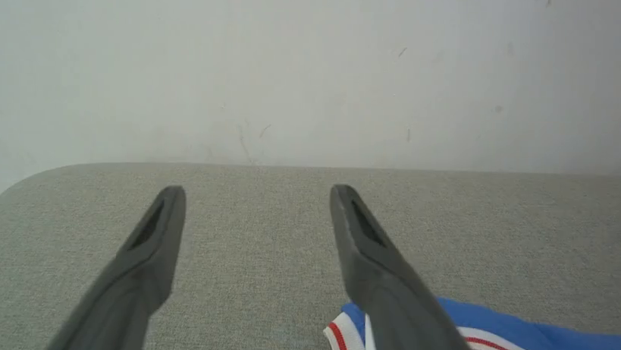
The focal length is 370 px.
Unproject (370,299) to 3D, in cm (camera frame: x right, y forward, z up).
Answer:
(1.2, 8.2, -2.6)

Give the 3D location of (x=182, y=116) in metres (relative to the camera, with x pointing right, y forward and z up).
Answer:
(-0.212, 0.600, 0.095)

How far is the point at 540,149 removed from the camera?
2.040 ft

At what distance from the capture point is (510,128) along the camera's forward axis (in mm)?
604

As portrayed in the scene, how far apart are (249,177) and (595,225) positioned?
0.352 meters

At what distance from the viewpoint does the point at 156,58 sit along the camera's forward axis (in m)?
0.549

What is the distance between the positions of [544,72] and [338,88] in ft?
0.958

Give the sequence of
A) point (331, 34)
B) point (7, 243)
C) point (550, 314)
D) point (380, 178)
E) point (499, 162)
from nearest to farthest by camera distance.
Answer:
1. point (550, 314)
2. point (7, 243)
3. point (380, 178)
4. point (331, 34)
5. point (499, 162)

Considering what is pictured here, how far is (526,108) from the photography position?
586mm

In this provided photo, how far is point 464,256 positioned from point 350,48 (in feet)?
1.095

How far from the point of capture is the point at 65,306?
10.67 inches

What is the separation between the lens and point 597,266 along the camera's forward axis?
0.324 m

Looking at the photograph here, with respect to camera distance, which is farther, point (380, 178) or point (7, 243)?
point (380, 178)

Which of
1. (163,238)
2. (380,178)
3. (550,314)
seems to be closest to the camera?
(163,238)

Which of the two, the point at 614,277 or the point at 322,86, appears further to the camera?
the point at 322,86

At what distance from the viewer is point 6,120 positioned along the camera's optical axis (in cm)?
60.8

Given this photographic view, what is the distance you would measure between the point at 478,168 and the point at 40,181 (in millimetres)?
647

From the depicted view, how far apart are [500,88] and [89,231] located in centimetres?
56.8

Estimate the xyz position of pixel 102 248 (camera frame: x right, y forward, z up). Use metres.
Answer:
(-0.187, 0.328, -0.067)

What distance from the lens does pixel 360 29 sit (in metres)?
0.526

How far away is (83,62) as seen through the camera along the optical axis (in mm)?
552

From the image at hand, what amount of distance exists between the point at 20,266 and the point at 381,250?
35.7 cm

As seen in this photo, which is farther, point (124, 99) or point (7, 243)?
point (124, 99)
